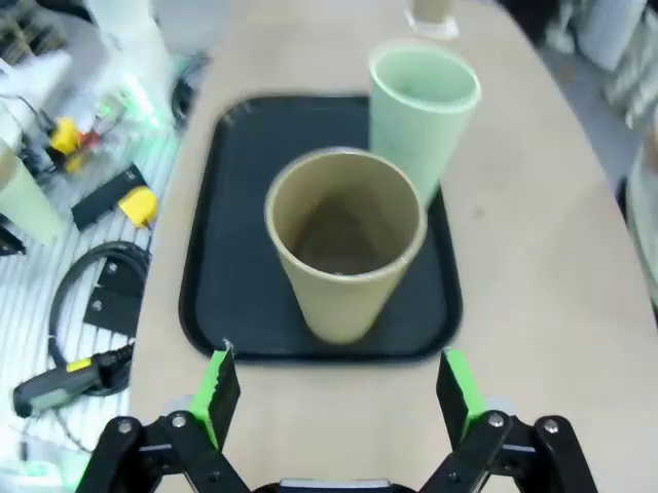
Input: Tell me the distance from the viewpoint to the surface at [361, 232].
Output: About 28.9 centimetres from the camera.
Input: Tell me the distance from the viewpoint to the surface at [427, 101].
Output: About 31.6 centimetres from the camera.
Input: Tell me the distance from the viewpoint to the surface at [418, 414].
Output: About 29.7 centimetres from the camera.
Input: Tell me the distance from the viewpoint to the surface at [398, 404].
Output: About 30.2 centimetres from the camera.
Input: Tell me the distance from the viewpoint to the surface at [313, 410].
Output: About 29.8 centimetres from the camera.
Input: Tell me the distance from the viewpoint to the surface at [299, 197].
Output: About 23.3 centimetres from the camera.
